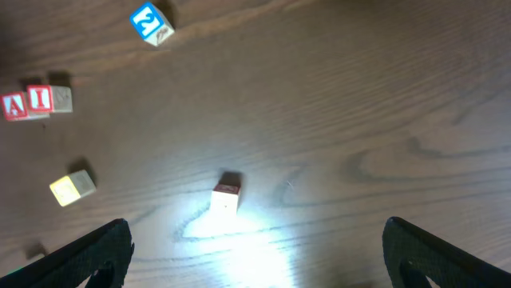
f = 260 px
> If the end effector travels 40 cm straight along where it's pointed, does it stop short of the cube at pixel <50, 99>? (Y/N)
N
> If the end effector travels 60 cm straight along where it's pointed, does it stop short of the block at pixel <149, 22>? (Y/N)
N
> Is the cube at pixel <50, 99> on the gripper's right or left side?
left
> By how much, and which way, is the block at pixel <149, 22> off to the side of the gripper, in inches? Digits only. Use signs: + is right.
-4.4
